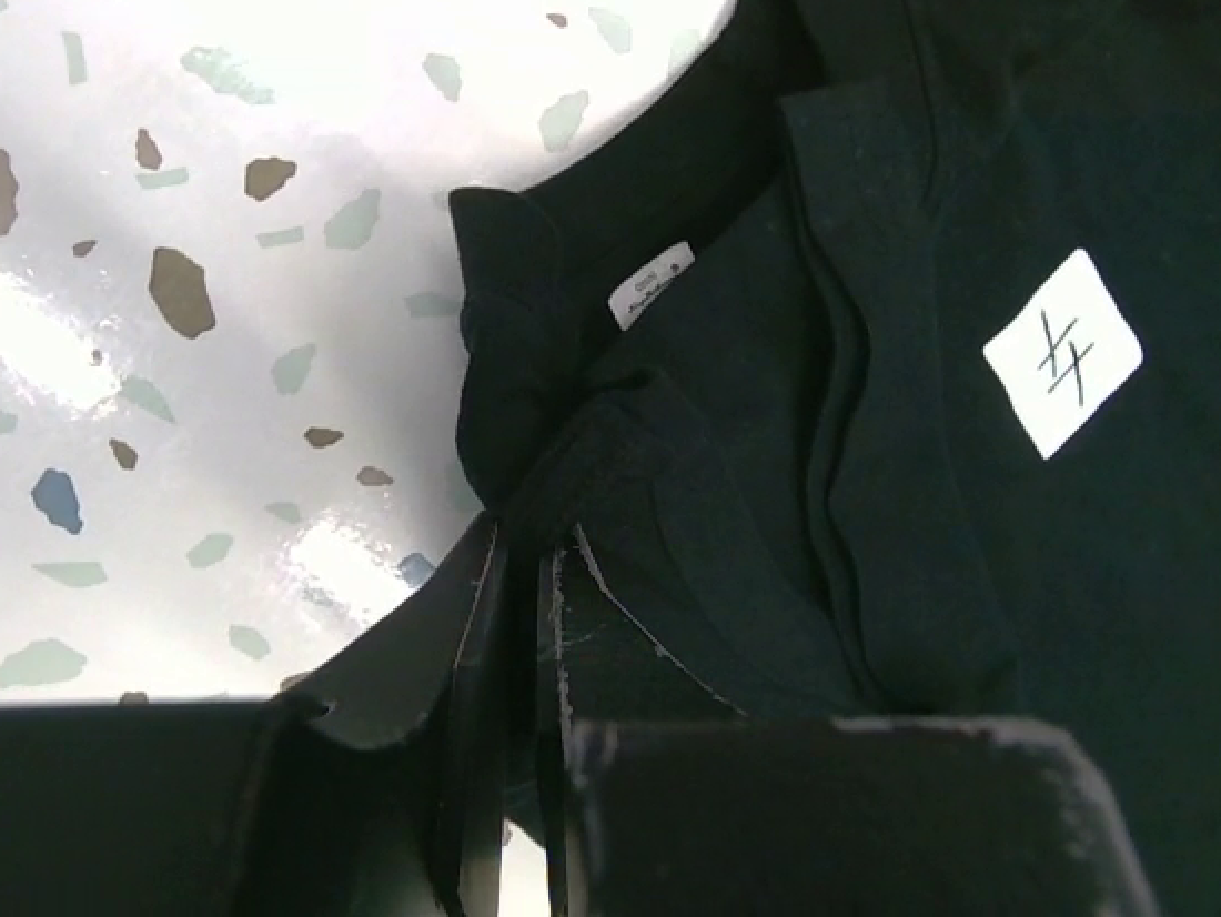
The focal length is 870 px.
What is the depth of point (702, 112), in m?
0.220
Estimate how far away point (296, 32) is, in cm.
19.3
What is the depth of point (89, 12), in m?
0.182
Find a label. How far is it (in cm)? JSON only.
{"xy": [1066, 351], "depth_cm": 26.2}
